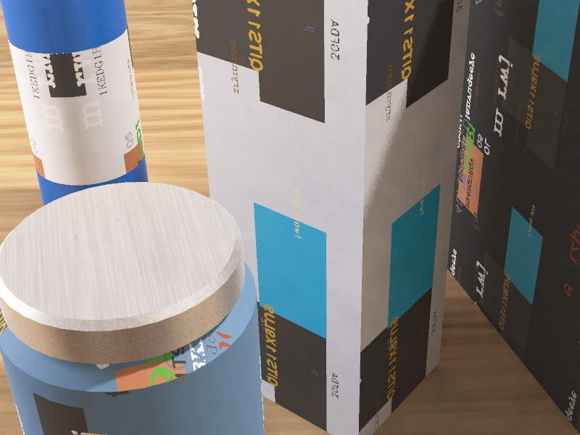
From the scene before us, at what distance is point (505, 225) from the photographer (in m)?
0.411

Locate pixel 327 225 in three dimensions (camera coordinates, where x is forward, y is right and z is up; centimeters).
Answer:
(33.0, 1.3, -0.3)

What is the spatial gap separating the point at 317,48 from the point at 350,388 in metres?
0.143

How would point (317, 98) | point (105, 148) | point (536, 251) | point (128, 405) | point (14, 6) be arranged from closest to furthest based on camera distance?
point (128, 405) < point (317, 98) < point (536, 251) < point (14, 6) < point (105, 148)

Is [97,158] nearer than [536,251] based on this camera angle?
No

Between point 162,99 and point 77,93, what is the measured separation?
0.657ft

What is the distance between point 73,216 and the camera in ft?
0.880

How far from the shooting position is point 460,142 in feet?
1.433

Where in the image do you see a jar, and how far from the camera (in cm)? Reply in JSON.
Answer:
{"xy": [130, 316], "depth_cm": 23.0}

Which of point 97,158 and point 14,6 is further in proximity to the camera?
point 97,158

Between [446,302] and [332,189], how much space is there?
163 mm

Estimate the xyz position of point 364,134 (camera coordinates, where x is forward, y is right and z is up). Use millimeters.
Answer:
(298, 24, 27)

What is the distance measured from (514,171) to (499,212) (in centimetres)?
2.7

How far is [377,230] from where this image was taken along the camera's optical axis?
32.8 centimetres

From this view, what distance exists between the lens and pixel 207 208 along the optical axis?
27.0 centimetres

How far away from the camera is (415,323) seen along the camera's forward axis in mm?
385

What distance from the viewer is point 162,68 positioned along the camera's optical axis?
0.907 meters

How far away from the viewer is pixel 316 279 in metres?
0.348
